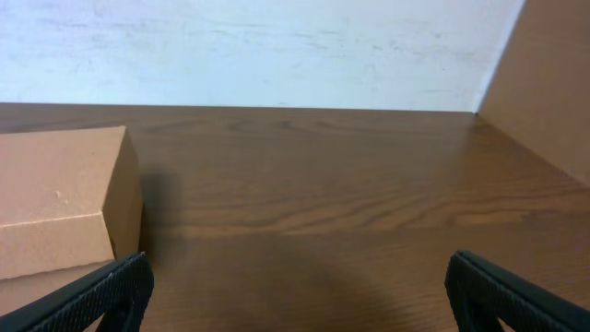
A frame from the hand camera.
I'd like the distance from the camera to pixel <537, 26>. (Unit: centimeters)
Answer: 55 cm
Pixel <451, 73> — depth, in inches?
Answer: 25 in
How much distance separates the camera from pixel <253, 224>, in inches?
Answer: 13 in
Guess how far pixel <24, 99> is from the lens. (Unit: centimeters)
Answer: 55 cm
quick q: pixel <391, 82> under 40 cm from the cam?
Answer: No
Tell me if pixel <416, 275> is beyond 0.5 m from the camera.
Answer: No
